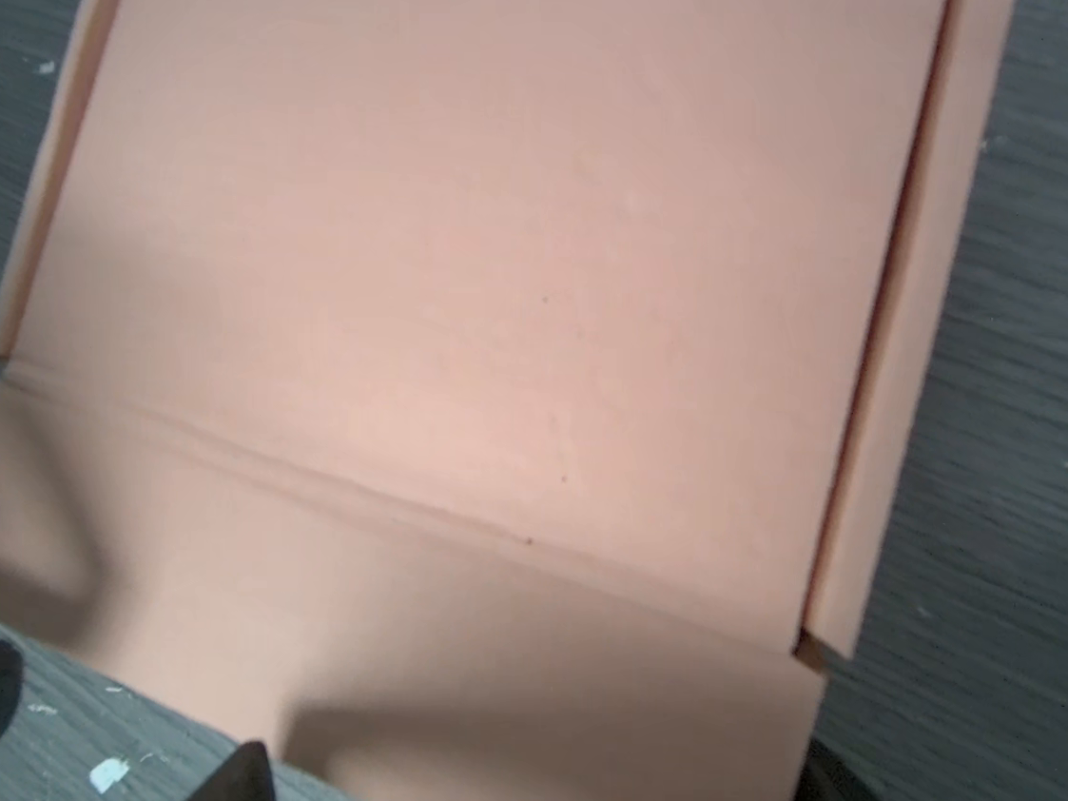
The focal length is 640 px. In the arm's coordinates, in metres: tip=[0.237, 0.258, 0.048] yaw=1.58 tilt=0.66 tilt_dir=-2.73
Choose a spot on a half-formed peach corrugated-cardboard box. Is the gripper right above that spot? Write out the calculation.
Half-formed peach corrugated-cardboard box: at (467, 312)
Where the gripper would land: (523, 772)
Gap right in the picture ≈ -0.006 m
Gap up in the picture ≈ 0.063 m
Picture right, in the arm's axes = (cos(yaw), sin(yaw)) = (cos(1.58), sin(1.58)) = (-0.009, 1.000)
Picture up, in the arm's axes = (-sin(yaw), cos(yaw)) = (-1.000, -0.009)
Move = gap right × picture right + gap up × picture up = -0.006 × (-0.009, 1.000) + 0.063 × (-1.000, -0.009) = (-0.063, -0.007) m
Goal = tip + move = (0.237, 0.258) + (-0.063, -0.007) = (0.174, 0.251) m
Length of the move = √((-0.063)² + (-0.007)²) = 0.063 m
Lined up (within 0.02 m)? 0.063 ≥ 0.02, so no
